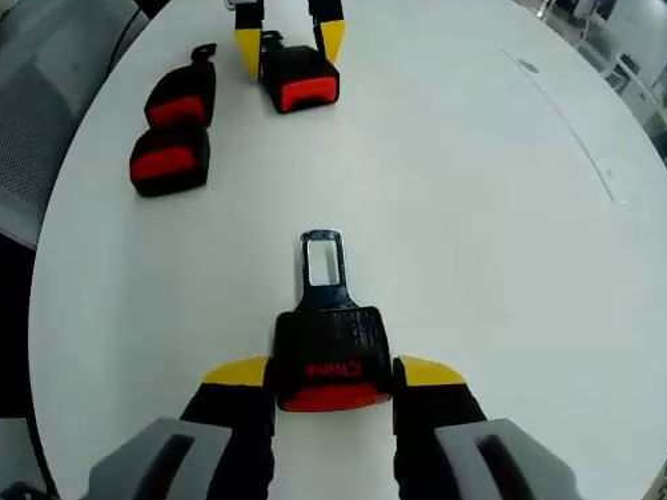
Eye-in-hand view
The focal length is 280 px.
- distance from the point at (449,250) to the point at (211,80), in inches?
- 9 in
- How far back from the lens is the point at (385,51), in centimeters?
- 28 cm
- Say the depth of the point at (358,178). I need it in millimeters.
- 190 mm
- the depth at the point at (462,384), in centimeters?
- 8 cm
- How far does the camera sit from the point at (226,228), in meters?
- 0.16 m
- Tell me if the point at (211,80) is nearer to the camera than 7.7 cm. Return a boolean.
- false
